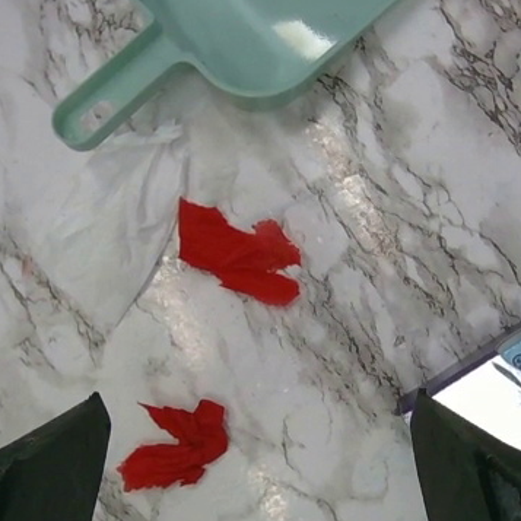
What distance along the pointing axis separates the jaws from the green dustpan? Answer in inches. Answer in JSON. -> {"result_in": 10.2}
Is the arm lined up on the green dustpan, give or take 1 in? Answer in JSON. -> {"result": true}
